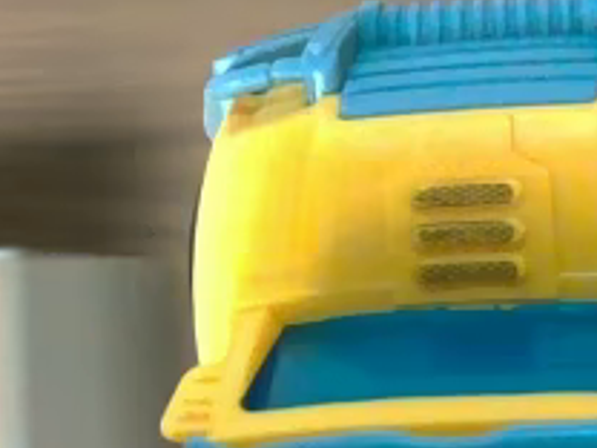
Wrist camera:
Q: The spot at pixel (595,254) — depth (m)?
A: 0.071 m.
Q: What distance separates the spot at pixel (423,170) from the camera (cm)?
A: 7.4 cm.
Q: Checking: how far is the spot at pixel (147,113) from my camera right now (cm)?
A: 41.7 cm.
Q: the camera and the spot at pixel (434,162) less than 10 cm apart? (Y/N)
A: Y.
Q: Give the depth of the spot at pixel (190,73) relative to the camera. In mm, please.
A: 412 mm.
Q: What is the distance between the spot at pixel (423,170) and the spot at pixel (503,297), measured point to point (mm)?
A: 12 mm.
